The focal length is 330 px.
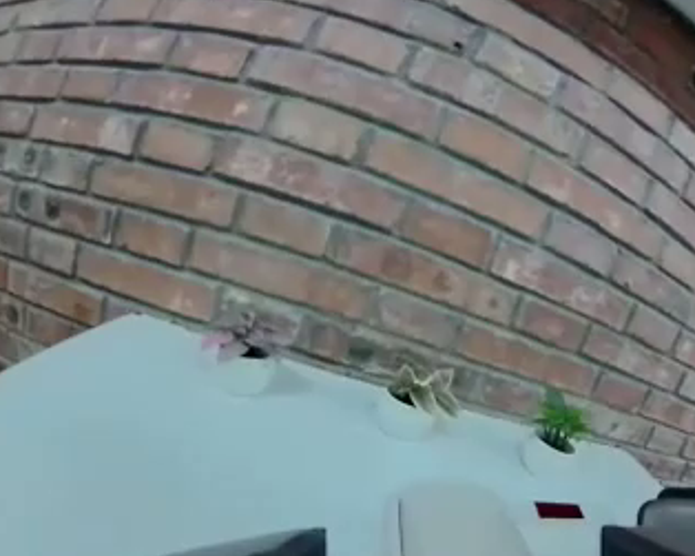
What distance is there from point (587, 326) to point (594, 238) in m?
0.124

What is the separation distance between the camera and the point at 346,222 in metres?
0.407

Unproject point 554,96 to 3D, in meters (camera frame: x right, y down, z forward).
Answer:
(0.234, -0.245, 0.361)

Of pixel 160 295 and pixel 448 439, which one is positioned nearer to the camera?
pixel 448 439

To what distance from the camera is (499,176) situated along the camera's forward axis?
1.244ft

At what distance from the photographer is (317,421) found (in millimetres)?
305

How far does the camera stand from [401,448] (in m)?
0.289

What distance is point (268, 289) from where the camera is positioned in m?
0.426

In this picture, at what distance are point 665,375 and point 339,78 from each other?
0.638m

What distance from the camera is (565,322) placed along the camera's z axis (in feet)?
1.246

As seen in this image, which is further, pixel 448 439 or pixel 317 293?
pixel 317 293

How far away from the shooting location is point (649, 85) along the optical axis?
336 mm

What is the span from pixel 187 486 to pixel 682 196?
2.158ft

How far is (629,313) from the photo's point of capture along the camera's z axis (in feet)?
1.197

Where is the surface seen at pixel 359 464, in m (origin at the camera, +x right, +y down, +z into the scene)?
(0.003, 0.153, 0.255)

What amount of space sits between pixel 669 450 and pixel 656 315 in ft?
0.983

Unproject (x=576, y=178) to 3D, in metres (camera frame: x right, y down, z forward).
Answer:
(0.274, -0.144, 0.364)

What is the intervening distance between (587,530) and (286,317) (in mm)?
381

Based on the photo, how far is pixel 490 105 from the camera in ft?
1.228

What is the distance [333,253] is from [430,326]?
146 mm
